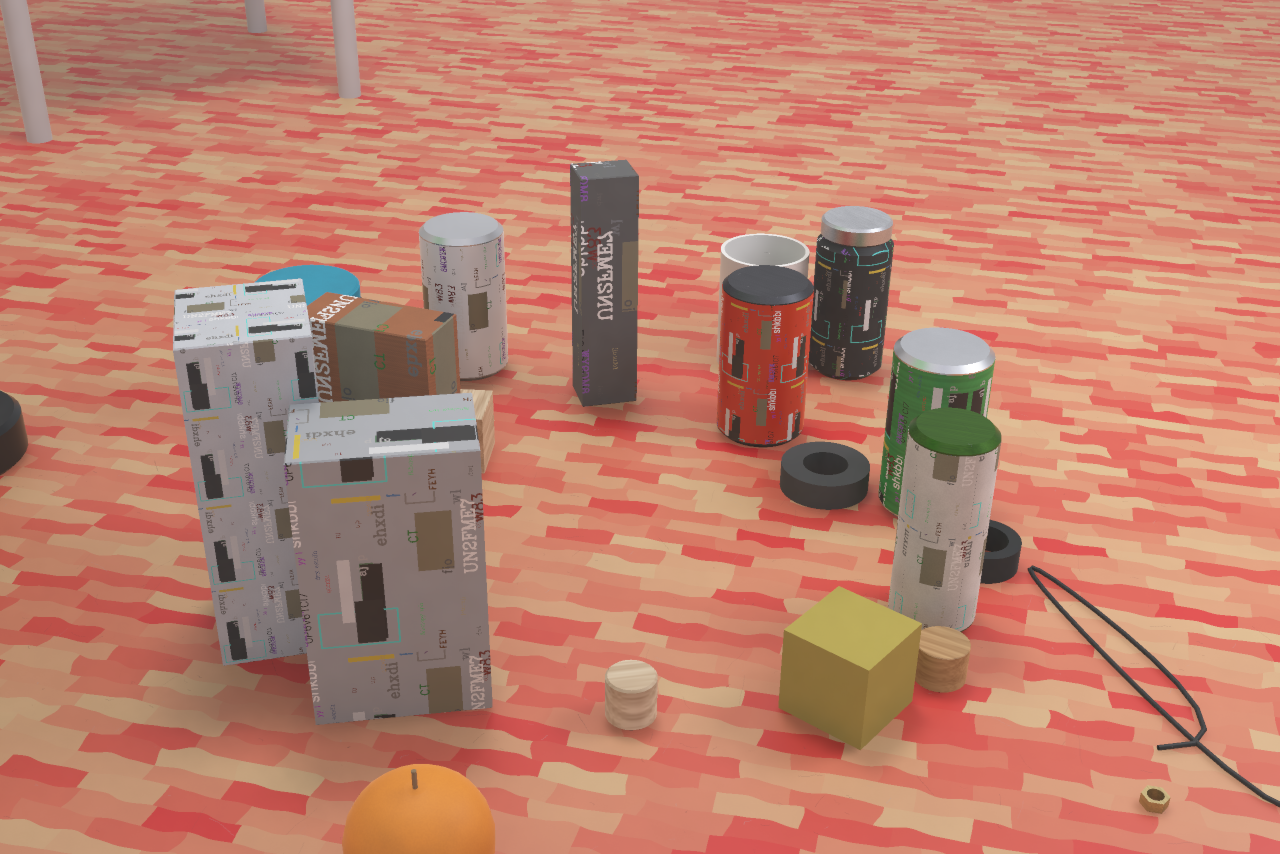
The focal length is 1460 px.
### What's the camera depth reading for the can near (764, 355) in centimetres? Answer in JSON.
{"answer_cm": 104.6}

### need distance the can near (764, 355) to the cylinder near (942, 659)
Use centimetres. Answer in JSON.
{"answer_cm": 29.6}

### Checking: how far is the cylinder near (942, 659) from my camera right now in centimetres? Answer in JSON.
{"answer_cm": 82.9}

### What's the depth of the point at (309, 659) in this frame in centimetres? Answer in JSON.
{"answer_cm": 78.7}

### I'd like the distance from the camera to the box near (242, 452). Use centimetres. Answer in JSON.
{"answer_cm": 79.2}

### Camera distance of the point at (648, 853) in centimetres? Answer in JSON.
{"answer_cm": 72.9}

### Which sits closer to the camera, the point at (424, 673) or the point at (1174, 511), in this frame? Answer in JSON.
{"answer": "point at (424, 673)"}

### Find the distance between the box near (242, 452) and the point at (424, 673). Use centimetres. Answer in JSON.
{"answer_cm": 15.6}

